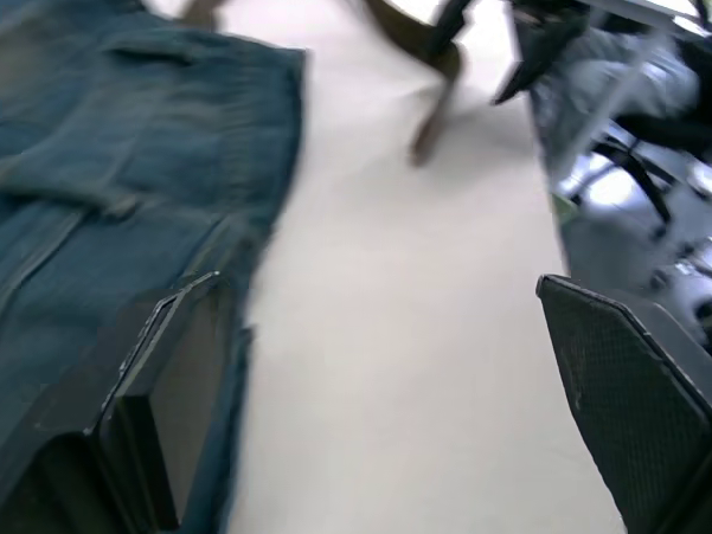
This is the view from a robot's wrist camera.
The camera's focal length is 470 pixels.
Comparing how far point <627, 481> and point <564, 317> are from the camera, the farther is point <564, 317>.
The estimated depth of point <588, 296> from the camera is 8.3 centimeters.
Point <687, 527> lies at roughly 6.1 centimeters from the camera.
